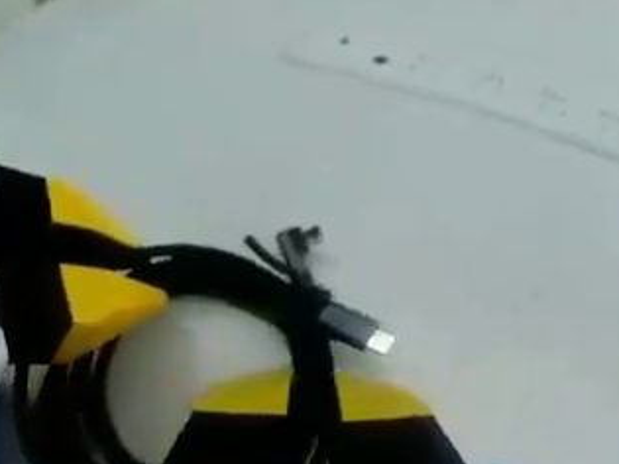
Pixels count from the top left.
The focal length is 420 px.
1. If you measured straight from the spot at pixel (285, 211) to the spot at pixel (513, 258) with a ruler, what would you get? A rough figure will do.
10 cm
2. If you measured straight from the spot at pixel (152, 394) to the spot at pixel (411, 48) with a ruler, what would you get? A rough figure will do.
26 cm
3. If you measured straight from the spot at pixel (319, 0) to the spot at pixel (99, 67) with a ruler, what would you get? A rough figure will do.
20 cm
4. Depth check: which is nearer the camera, the spot at pixel (411, 48) or the spot at pixel (54, 36)?
the spot at pixel (411, 48)
